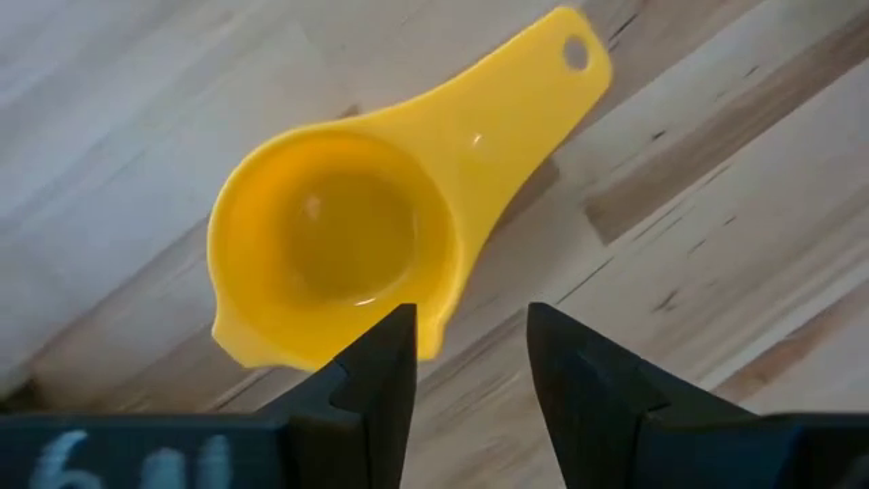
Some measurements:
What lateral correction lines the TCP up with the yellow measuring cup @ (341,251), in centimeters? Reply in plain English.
Approximately 4.5 centimetres to the left.
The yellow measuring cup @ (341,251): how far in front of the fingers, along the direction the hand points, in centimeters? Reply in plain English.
Something like 5.4 centimetres.
